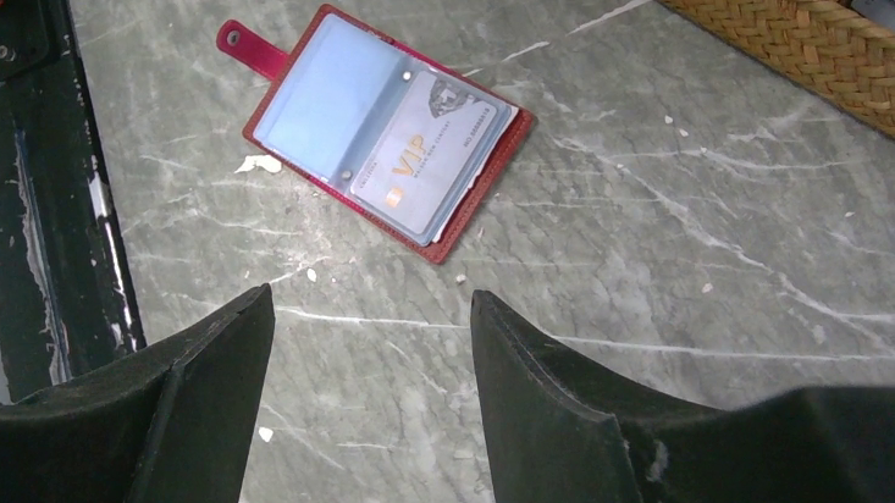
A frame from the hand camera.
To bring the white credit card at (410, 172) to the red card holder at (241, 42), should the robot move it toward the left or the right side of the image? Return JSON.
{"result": "left"}
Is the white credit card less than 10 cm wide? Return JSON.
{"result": true}
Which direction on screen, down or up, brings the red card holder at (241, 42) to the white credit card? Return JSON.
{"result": "down"}
